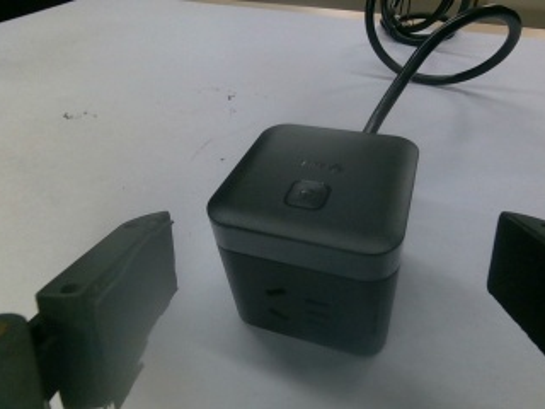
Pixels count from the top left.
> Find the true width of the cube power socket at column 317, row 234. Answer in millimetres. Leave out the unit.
57
